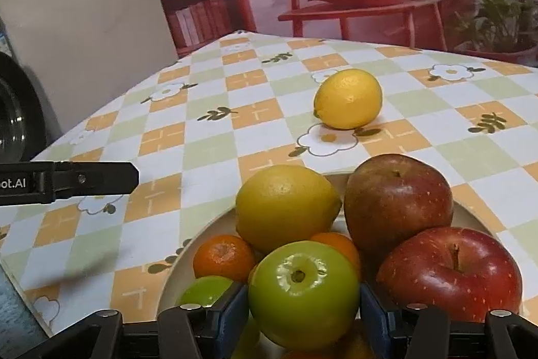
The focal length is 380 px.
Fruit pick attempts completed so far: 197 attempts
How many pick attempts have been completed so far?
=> So far, 197 attempts have been completed.
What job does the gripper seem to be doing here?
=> It seems to be picking up or placing fruit at the plate.
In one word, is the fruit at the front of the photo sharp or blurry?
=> Sharp
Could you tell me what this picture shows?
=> A black gripper is at a green apple over a plate of mixed fruit on a checkered, flower-patterned tablecloth, with a yellow lemon sitting farther back on the table.
